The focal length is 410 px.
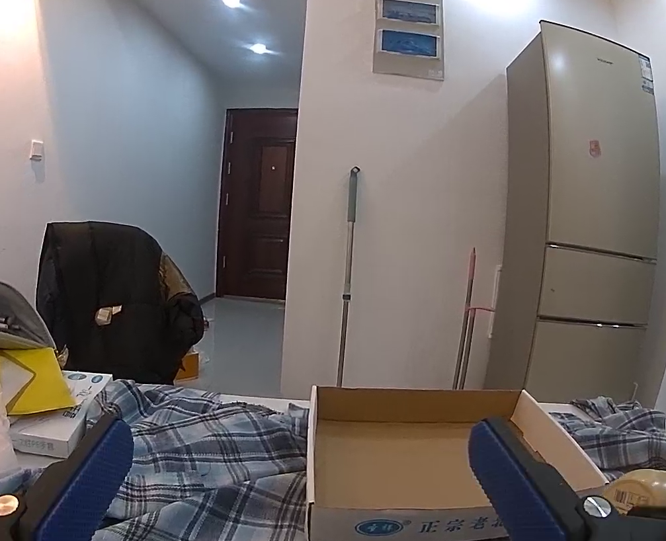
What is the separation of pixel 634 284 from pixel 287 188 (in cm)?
362.1

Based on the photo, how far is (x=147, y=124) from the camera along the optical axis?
104.03 inches

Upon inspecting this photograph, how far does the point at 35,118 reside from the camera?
1479 millimetres

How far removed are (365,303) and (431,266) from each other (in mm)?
328

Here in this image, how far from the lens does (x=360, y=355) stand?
1766 millimetres

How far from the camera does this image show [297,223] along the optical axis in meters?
1.744

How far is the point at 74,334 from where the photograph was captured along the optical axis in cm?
123.8

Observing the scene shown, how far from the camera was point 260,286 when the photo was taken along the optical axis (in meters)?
4.436

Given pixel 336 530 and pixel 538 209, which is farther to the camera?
pixel 538 209

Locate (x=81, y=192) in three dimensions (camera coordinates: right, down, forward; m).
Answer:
(-1.411, -0.468, 1.957)

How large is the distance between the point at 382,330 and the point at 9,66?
2.099 meters

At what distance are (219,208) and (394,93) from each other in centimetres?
315.4

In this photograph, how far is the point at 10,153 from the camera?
135.4 cm

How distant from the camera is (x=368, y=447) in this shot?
356mm

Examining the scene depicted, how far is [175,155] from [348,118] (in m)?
2.084

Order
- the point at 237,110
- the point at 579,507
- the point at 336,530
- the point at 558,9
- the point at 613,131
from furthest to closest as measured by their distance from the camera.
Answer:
the point at 237,110, the point at 558,9, the point at 613,131, the point at 336,530, the point at 579,507

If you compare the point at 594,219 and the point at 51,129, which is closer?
the point at 594,219

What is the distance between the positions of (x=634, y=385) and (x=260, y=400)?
152.6cm

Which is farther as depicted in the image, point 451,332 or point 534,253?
point 451,332

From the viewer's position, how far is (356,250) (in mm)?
1735

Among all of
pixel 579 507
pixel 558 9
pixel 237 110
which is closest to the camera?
pixel 579 507

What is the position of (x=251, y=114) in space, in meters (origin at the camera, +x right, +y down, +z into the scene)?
(-0.888, -1.771, 4.297)

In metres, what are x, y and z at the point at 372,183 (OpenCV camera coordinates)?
(0.169, -0.372, 1.709)
